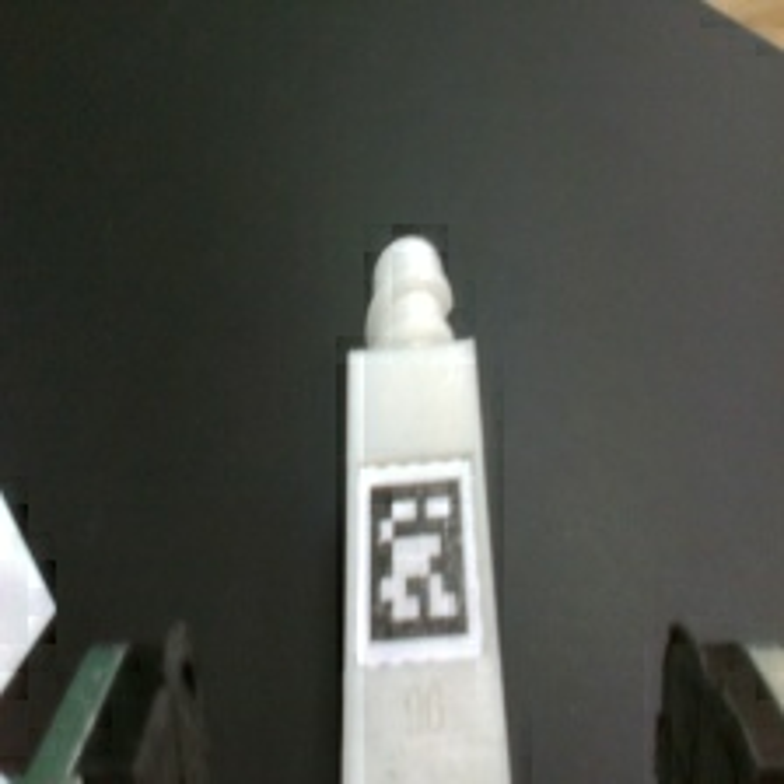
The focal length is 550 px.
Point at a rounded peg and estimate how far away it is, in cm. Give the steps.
Position in the image: (418, 281)
Edge pixels: (372, 290), (449, 290)
Size in the image = 449 - 372 = 77 px
Actual size ~ 2.1 cm
Depth = focal length * actual size / size in the image = 550 * 2.1 / 77 = 15.0 cm
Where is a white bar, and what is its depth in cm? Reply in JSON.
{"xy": [421, 526], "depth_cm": 11.7}
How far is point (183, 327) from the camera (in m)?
0.178
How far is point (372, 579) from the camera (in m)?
0.114
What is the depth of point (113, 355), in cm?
17.6
